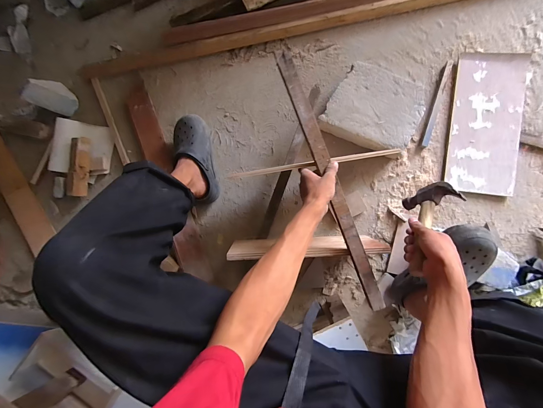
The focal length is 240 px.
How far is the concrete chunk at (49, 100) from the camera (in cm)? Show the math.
Endpoints: (25, 85), (78, 105)
Physical span ≈ 18.9 cm
Span in the image = √((78 − 25)² + (105 − 85)²) = 57 px
Distance = focal length × physical span ÷ span in the image = 240 × 18.9 ÷ 57 = 79.6 cm
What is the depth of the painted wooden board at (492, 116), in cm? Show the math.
Endpoints: (494, 53), (477, 193)
Physical span ≈ 40.3 cm
Span in the image = √((494 − 477)² + (193 − 53)²) = 141 px
Distance = focal length × physical span ÷ span in the image = 240 × 40.3 ÷ 141 = 68.6 cm
